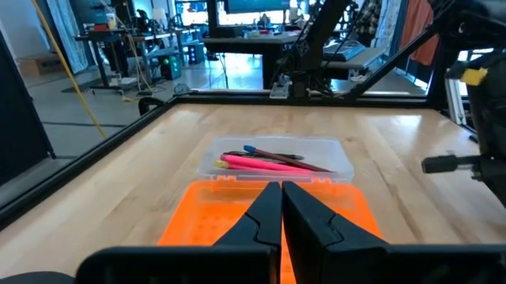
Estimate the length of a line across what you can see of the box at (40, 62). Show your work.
Real size ≈ 30.6 cm
Edges: (39, 55), (42, 74)
Size in pixels = √((42 - 39)² + (74 - 55)²) = 19 px
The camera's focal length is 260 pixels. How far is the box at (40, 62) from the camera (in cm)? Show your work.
Depth = focal length × real size / size in pixels = 260 × 30.6 / 19 = 418.7 cm
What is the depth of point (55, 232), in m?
0.306
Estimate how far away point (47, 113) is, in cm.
323.3
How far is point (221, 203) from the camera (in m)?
0.339
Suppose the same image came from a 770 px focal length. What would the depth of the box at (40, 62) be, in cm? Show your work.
Depth = focal length × real size / size in pixels = 770 × 30.6 / 19 = 1240.1 cm
